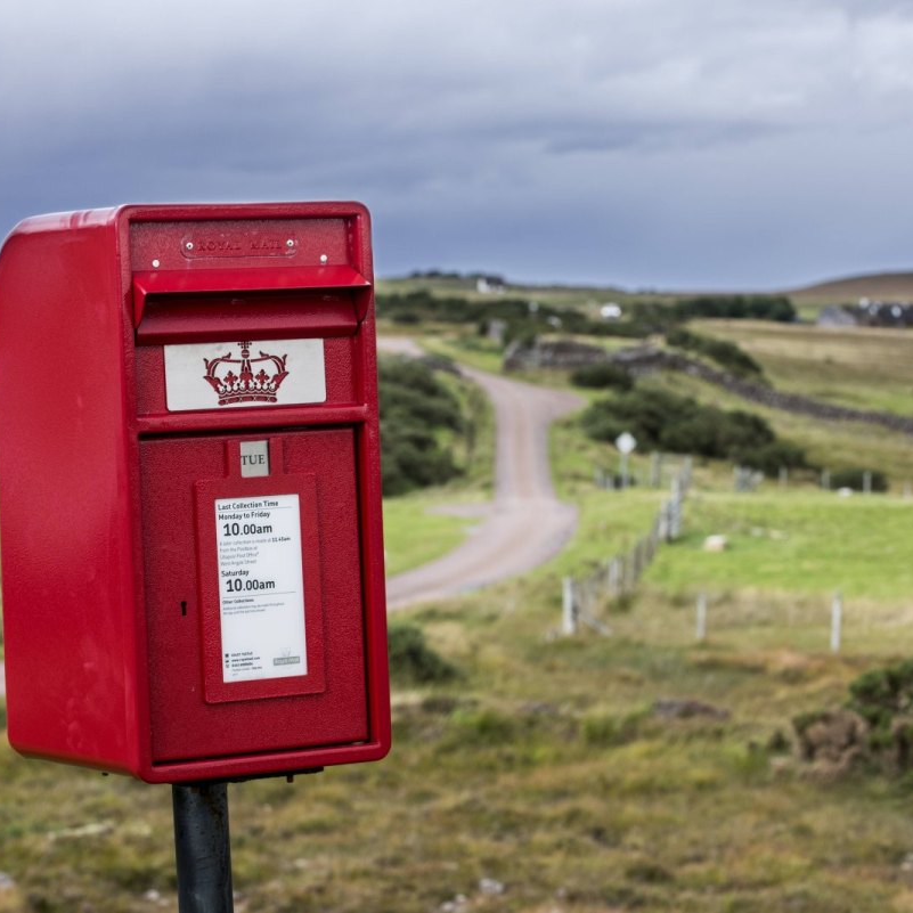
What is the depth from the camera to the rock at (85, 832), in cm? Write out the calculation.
Edge pixels: (47, 835), (114, 827)
Real size across the line of sight: about 36.4 cm
Apparent size = sqrt((114 - 47)^2 + (835 - 827)^2) = 67 px
Focal length: about 1610 px
Distance = focal length * real size / apparent size = 1610 * 36.4 / 67 = 874.7 cm
